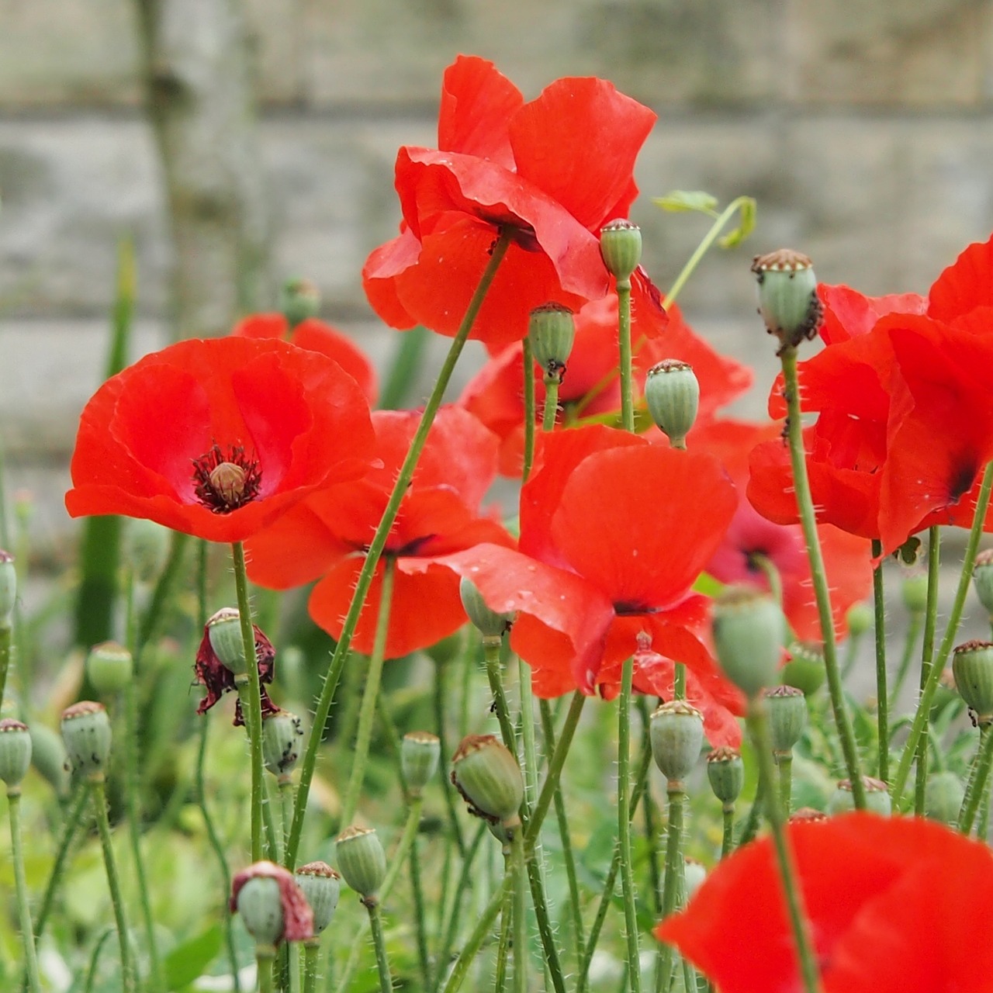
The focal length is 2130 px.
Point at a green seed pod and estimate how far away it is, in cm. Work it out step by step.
Location: (749, 638)
Edges: (742, 586), (755, 695)
Span in the image = sqrt((755 - 742)**2 + (695 - 586)**2) = 110 px
True span ~ 1.9 cm
Distance = focal length * true span / span in the image = 2130 * 1.9 / 110 = 36.8 cm
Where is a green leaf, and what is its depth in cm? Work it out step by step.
Location: (686, 201)
Edges: (652, 199), (716, 202)
Span in the image = sqrt((716 - 652)**2 + (202 - 199)**2) = 64 px
True span ~ 2.0 cm
Distance = focal length * true span / span in the image = 2130 * 2.0 / 64 = 66.6 cm
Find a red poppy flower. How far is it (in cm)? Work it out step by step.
Location: (217, 436)
Edges: (71, 463), (366, 410)
Span in the image = sqrt((366 - 71)**2 + (463 - 410)**2) = 300 px
True span ~ 7.2 cm
Distance = focal length * true span / span in the image = 2130 * 7.2 / 300 = 51.1 cm
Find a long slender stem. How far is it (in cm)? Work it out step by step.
Location: (379, 544)
Edges: (290, 867), (503, 231)
Span in the image = sqrt((503 - 290)**2 + (867 - 231)**2) = 671 px
True span ~ 15.2 cm
Distance = focal length * true span / span in the image = 2130 * 15.2 / 671 = 48.3 cm
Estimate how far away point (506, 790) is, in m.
0.459
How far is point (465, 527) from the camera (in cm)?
57.1
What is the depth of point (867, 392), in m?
0.512
